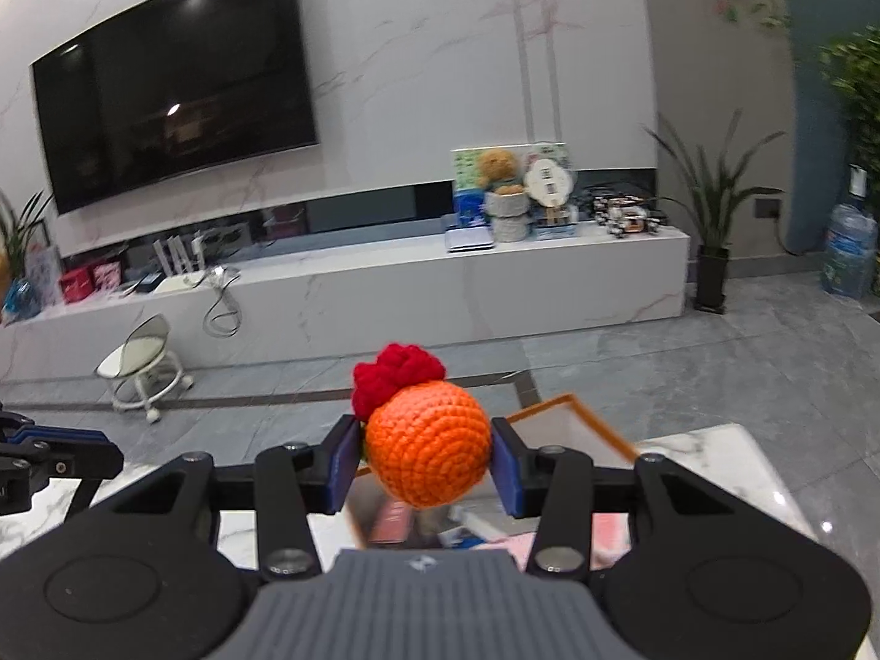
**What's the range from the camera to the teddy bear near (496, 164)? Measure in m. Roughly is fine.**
1.45 meters

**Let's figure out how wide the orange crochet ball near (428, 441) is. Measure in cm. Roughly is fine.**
3 centimeters

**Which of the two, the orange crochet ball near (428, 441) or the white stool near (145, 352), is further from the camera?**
the white stool

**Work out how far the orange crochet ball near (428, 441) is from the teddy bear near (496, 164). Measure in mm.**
1454 millimeters

